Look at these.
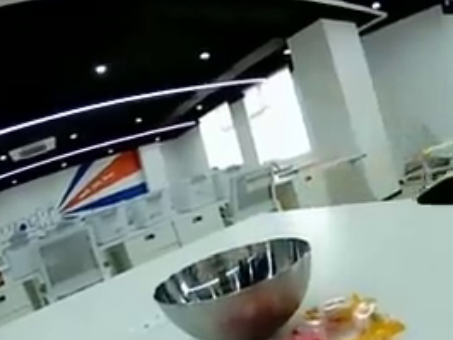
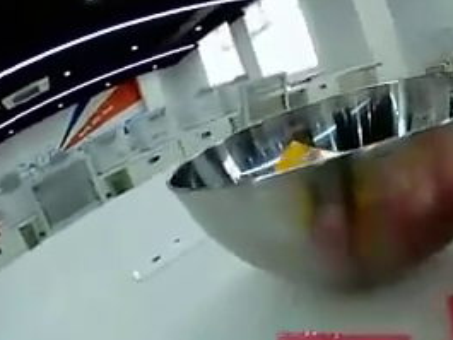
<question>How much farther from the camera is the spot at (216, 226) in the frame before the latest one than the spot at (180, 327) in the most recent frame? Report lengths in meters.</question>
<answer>2.55 m.</answer>
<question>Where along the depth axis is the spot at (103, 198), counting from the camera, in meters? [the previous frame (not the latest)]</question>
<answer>6.78 m.</answer>
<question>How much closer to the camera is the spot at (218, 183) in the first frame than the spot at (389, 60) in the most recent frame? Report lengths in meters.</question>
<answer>1.04 m.</answer>
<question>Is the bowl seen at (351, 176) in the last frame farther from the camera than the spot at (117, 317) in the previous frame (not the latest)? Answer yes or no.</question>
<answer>No.</answer>
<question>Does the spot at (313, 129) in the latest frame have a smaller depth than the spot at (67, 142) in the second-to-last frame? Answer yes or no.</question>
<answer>Yes.</answer>
